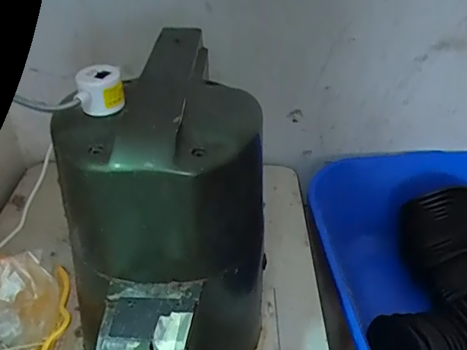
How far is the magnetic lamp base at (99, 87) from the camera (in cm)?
41.6
